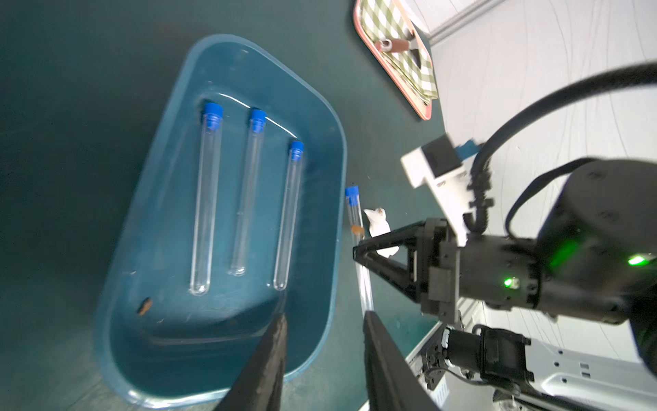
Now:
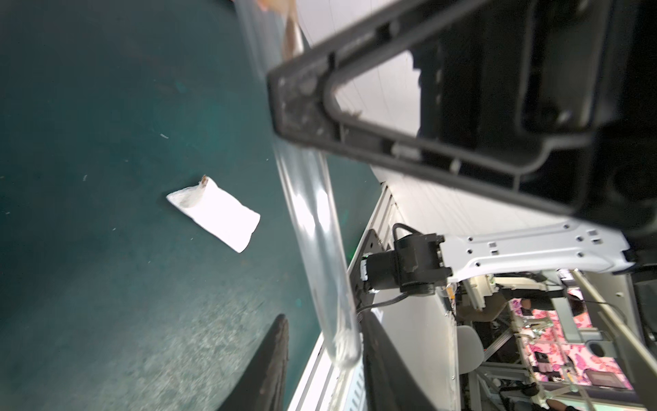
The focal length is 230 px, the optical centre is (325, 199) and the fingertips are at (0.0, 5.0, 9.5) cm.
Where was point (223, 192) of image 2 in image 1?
[387, 224]
